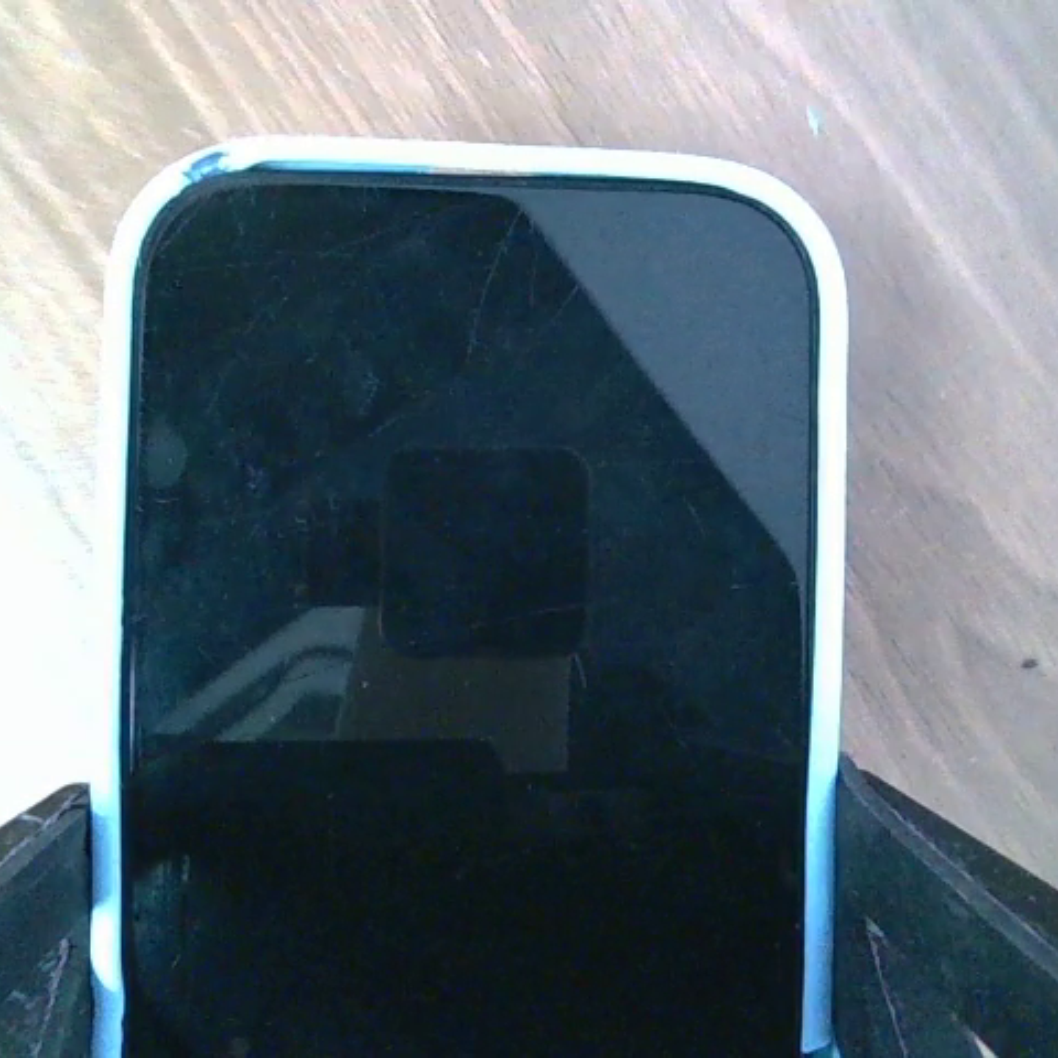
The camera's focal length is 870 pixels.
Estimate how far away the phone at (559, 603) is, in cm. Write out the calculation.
True span ≈ 7.3 cm
Endpoints: (108, 594), (840, 610)
Span in pixels = √((840 - 108)² + (610 - 594)²) = 732 px
Distance from the camera = focal length · true span / span in pixels = 870 · 7.3 / 732 = 8.7 cm
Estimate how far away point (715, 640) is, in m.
0.086
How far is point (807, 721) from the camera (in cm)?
8.7
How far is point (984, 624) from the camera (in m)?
0.137
